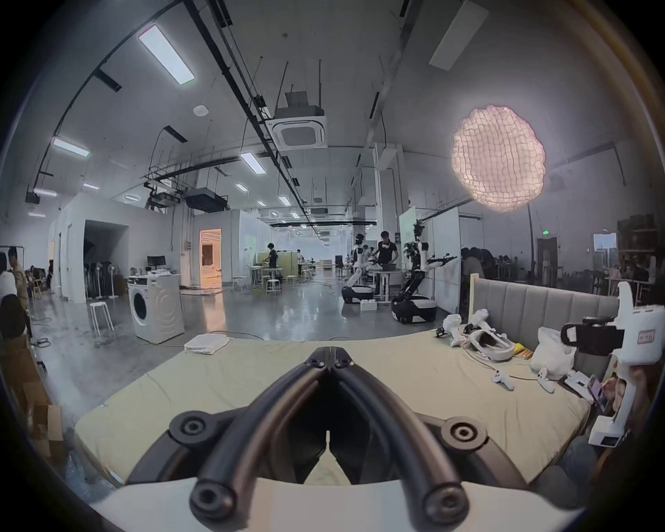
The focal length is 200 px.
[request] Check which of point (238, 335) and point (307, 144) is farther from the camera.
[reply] Point (307, 144).
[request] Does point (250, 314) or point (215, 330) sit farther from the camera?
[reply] Point (250, 314).
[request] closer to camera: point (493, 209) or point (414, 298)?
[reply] Point (493, 209).
